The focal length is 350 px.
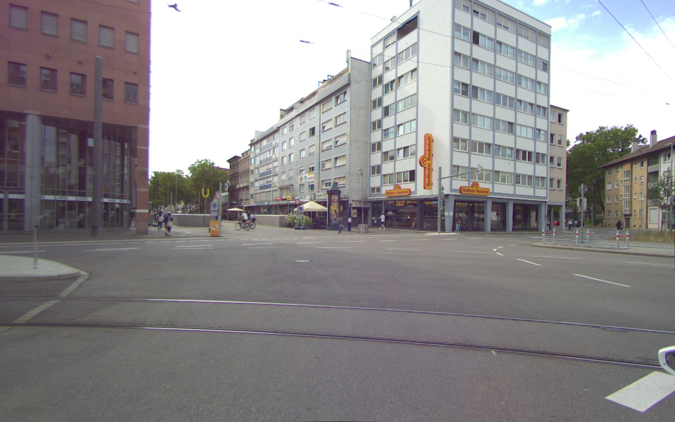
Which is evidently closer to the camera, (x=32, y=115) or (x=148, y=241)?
(x=148, y=241)

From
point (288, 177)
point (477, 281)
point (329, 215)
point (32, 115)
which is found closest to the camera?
point (477, 281)

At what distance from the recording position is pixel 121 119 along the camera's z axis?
22270mm

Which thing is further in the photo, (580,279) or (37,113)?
(37,113)

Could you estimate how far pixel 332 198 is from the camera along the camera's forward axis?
39.4 meters

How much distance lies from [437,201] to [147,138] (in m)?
25.1

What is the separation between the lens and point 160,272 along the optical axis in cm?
809

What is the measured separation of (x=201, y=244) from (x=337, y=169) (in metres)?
35.0

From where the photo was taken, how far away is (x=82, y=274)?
7.73 meters

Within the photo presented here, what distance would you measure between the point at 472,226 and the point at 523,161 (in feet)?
33.4

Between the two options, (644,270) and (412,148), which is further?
(412,148)

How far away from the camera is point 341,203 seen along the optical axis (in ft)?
155

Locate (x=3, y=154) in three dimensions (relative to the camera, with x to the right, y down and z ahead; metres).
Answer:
(-19.77, -3.31, 20.34)

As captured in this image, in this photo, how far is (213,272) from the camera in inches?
321

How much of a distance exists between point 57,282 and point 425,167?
110ft

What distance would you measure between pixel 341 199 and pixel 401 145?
10.8m

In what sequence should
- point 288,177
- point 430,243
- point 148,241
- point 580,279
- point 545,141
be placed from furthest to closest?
point 288,177 → point 545,141 → point 430,243 → point 148,241 → point 580,279

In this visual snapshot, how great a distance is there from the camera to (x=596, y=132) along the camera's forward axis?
79.1 meters

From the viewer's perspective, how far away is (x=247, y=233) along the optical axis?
2228 cm

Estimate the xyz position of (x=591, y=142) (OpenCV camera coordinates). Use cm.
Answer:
(5775, -1568, 7963)

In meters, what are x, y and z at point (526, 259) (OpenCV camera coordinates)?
(5.98, 1.40, 11.13)

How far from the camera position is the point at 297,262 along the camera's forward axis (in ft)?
31.4

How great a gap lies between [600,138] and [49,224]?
96728 millimetres
